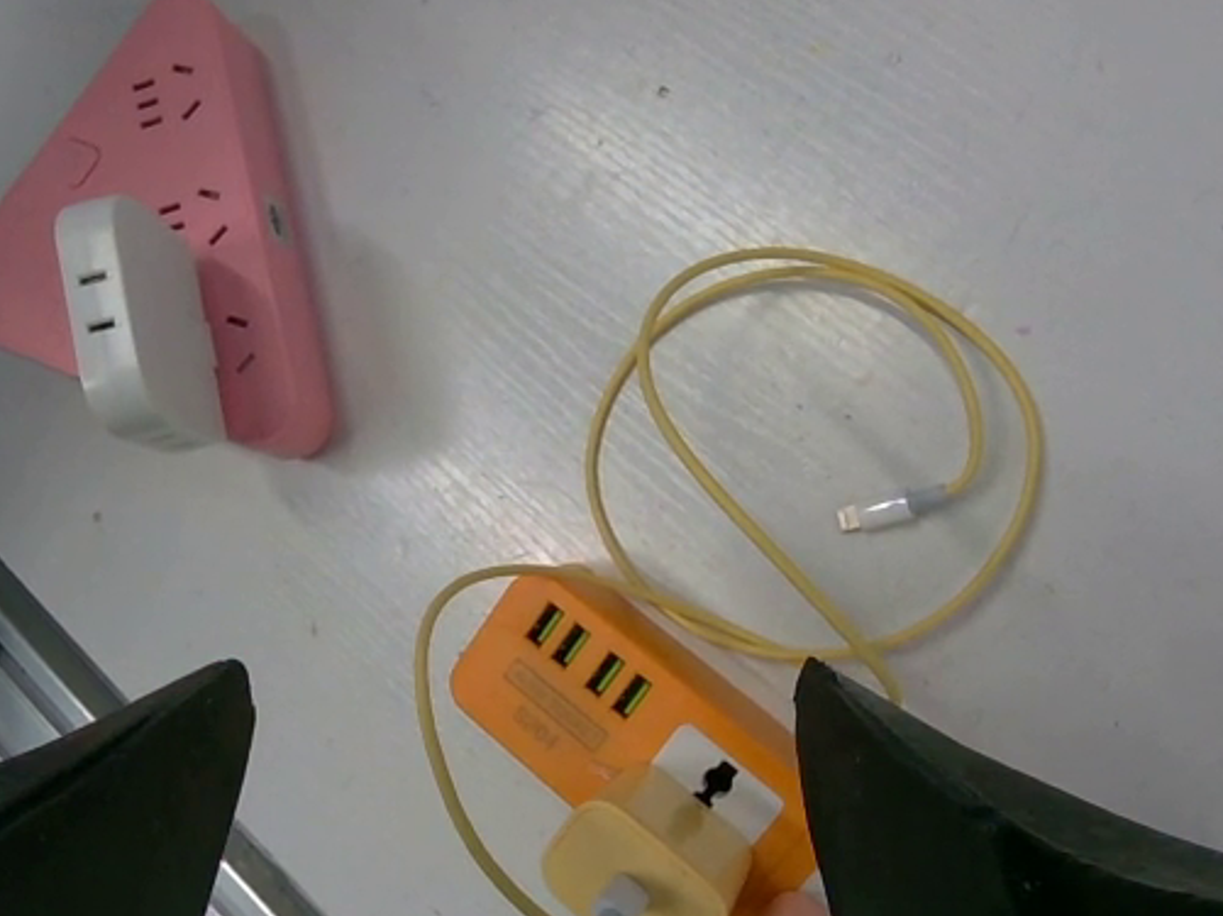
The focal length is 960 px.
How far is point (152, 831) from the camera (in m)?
0.115
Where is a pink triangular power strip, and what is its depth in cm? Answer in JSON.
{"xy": [172, 130], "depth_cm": 30.5}
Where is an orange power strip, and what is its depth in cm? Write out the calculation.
Location: (567, 675)
Edge pixels: (497, 609), (806, 877)
Apparent size = √((806 − 497)² + (877 − 609)²) = 409 px
Physical size ≈ 11.0 cm
Distance from the camera = focal length × physical size ÷ apparent size = 960 × 11.0 ÷ 409 = 25.8 cm
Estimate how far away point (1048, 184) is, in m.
0.247
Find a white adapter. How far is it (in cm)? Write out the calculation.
Location: (128, 272)
Edge pixels: (115, 195), (162, 447)
Apparent size = √((162 − 115)² + (447 − 195)²) = 256 px
Physical size ≈ 6.7 cm
Distance from the camera = focal length × physical size ÷ apparent size = 960 × 6.7 ÷ 256 = 25.1 cm
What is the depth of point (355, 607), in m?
0.327
